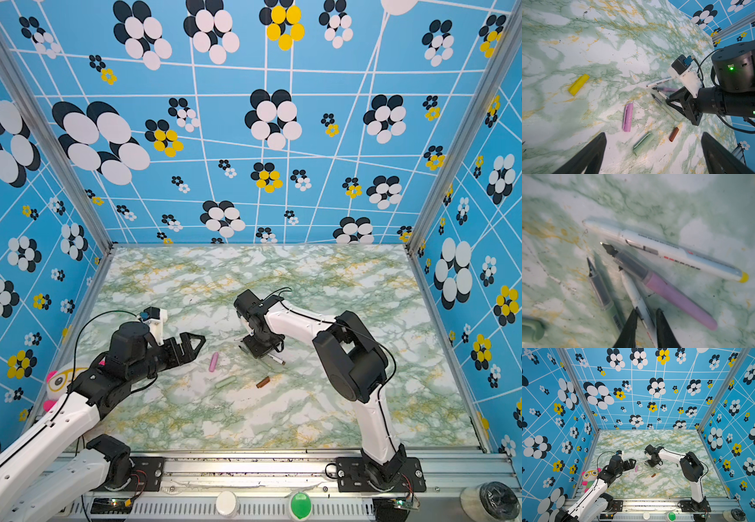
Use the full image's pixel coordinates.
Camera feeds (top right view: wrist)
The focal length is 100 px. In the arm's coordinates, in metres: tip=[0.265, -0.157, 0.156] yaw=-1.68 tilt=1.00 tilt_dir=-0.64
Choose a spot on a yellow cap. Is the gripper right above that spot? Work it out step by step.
Yellow cap: at (579, 84)
Where the gripper would land: (608, 128)
Error right in the picture: about -0.064 m
Error up in the picture: about 0.071 m
Picture right, in the arm's axes = (cos(yaw), sin(yaw)) = (cos(-1.68), sin(-1.68)) = (-0.109, -0.994)
Picture up, in the arm's axes = (-sin(yaw), cos(yaw)) = (0.994, -0.109)
Move = error right * picture right + error up * picture up = -0.064 * (-0.109, -0.994) + 0.071 * (0.994, -0.109) = (0.078, 0.056) m
Goal = tip + move = (0.265, -0.157) + (0.078, 0.056) = (0.343, -0.101) m
Length of the move = sqrt(0.078^2 + 0.056^2) = 0.096 m
Lined up (within 0.02 m)? 0.096 >= 0.02, so no
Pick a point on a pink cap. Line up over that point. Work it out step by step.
Pink cap: at (627, 117)
Where the gripper would land: (608, 128)
Error right in the picture: about 0.036 m
Error up in the picture: about 0.020 m
Picture right, in the arm's axes = (cos(yaw), sin(yaw)) = (cos(-1.68), sin(-1.68)) = (-0.109, -0.994)
Picture up, in the arm's axes = (-sin(yaw), cos(yaw)) = (0.994, -0.109)
Move = error right * picture right + error up * picture up = 0.036 * (-0.109, -0.994) + 0.020 * (0.994, -0.109) = (0.016, -0.038) m
Goal = tip + move = (0.265, -0.157) + (0.016, -0.038) = (0.281, -0.195) m
Length of the move = sqrt(0.016^2 + (-0.038)^2) = 0.041 m
Lined up already (within 0.02 m)? 0.041 >= 0.02, so no
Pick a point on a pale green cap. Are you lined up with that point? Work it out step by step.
Pale green cap: at (643, 143)
Where the gripper would land: (608, 128)
Error right in the picture: about 0.080 m
Error up in the picture: about -0.034 m
Picture right, in the arm's axes = (cos(yaw), sin(yaw)) = (cos(-1.68), sin(-1.68)) = (-0.109, -0.994)
Picture up, in the arm's axes = (-sin(yaw), cos(yaw)) = (0.994, -0.109)
Move = error right * picture right + error up * picture up = 0.080 * (-0.109, -0.994) + (-0.034) * (0.994, -0.109) = (-0.043, -0.076) m
Goal = tip + move = (0.265, -0.157) + (-0.043, -0.076) = (0.222, -0.233) m
Length of the move = sqrt((-0.043)^2 + (-0.076)^2) = 0.087 m
Lined up (within 0.02 m)? 0.087 >= 0.02, so no
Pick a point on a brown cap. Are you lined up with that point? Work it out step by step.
Brown cap: at (674, 134)
Where the gripper would land: (608, 128)
Error right in the picture: about 0.186 m
Error up in the picture: about -0.023 m
Picture right, in the arm's axes = (cos(yaw), sin(yaw)) = (cos(-1.68), sin(-1.68)) = (-0.109, -0.994)
Picture up, in the arm's axes = (-sin(yaw), cos(yaw)) = (0.994, -0.109)
Move = error right * picture right + error up * picture up = 0.186 * (-0.109, -0.994) + (-0.023) * (0.994, -0.109) = (-0.043, -0.182) m
Goal = tip + move = (0.265, -0.157) + (-0.043, -0.182) = (0.222, -0.339) m
Length of the move = sqrt((-0.043)^2 + (-0.182)^2) = 0.187 m
Lined up (within 0.02 m)? 0.187 >= 0.02, so no
